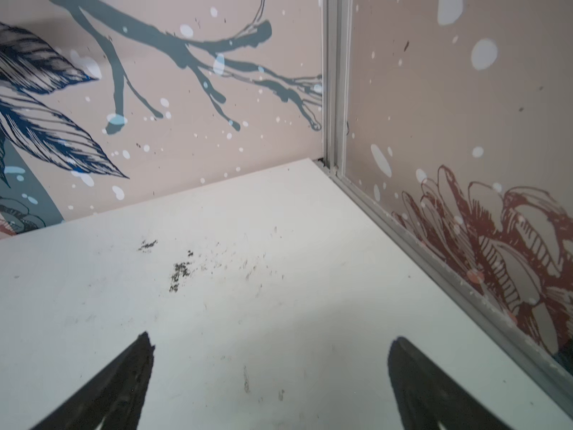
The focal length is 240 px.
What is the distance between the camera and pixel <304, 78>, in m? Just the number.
0.468
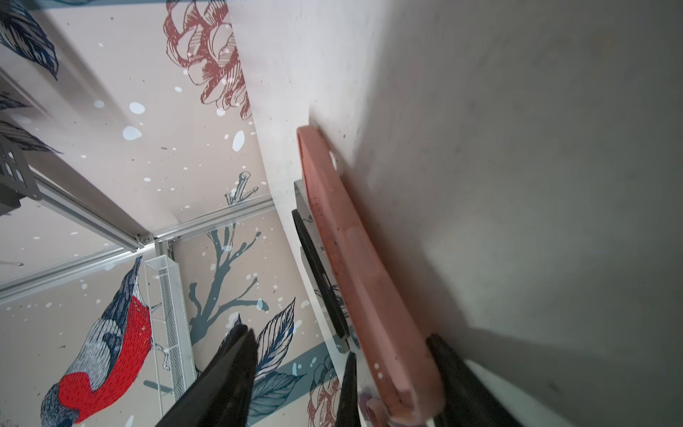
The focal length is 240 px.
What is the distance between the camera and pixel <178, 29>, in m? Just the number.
0.378
